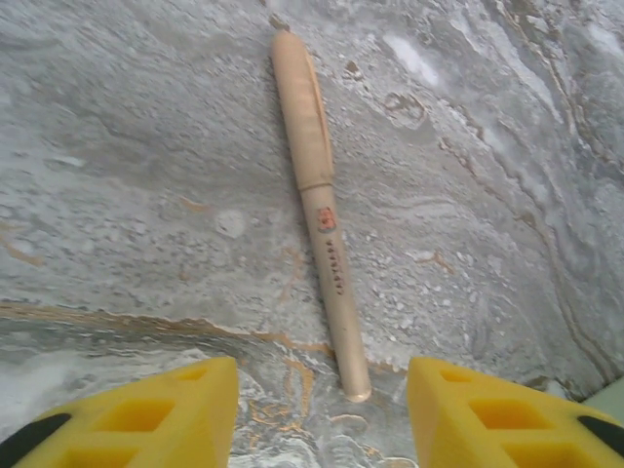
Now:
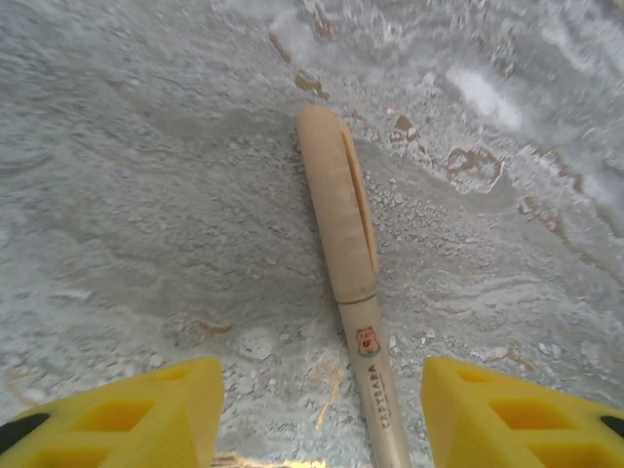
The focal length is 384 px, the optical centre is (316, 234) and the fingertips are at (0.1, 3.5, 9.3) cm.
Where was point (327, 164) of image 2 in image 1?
[294, 77]
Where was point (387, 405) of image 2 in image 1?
[342, 275]
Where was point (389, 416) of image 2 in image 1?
[343, 286]
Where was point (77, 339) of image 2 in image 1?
[69, 201]
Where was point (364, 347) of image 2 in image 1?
[323, 224]
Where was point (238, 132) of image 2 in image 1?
[222, 50]
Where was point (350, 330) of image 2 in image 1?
[311, 211]
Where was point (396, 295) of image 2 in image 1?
[346, 198]
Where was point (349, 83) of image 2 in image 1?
[311, 30]
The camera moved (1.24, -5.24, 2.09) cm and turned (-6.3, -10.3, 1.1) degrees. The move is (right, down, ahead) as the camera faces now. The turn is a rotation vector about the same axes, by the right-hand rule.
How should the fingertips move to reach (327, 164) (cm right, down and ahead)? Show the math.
Match in image 1: (294, 77)
Lens distortion: small
Without the rotation = (294, 77) rotated by (6.3, 10.3, -1.1) degrees = (360, 24)
Shift in y = 24 − 164 = -140 px
Pixels from centre = 24 − 234 = -210 px
Depth = (focal length × move down − pixels from centre × move ahead) / shift = (384 × (-5.24) − (-210) × 2.09) / (-140) = (-2012.16 − (-438.9)) / (-140) = -1573.26 / (-140) = 11.2 cm
Right of the camera = (x − centre x) × depth / focal length = (327 − 316) × 11.2 / 384 = 0.3 cm
Down from the camera = (y − centre y) × depth / focal length = (164 − 234) × 11.2 / 384 = -2.0 cm
Offset = (right, down, depth) − fingertips = (0.3, -2.0, 11.2) − (0.1, 3.5, 9.3) = (0.2, -5.5, 1.9) cm
Between the fingers? no
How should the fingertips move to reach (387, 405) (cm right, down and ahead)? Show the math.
Match in image 1: (342, 275)
Lens distortion: small
Without the rotation = (342, 275) rotated by (6.3, 10.3, -1.1) degrees = (413, 232)
Shift in y = 232 − 405 = -173 px
Pixels from centre = 232 − 234 = -2 px
Depth = (focal length × move down − pixels from centre × move ahead) / shift = (384 × (-5.24) − (-2) × 2.09) / (-173) = (-2012.16 − (-4.18)) / (-173) = -2007.98 / (-173) = 11.6 cm
Right of the camera = (x − centre x) × depth / focal length = (387 − 316) × 11.6 / 384 = 2.1 cm
Down from the camera = (y − centre y) × depth / focal length = (405 − 234) × 11.6 / 384 = 5.2 cm
Offset = (right, down, depth) − fingertips = (2.1, 5.2, 11.6) − (0.1, 3.5, 9.3) = (2.0, 1.7, 2.3) cm
Between the fingers? no
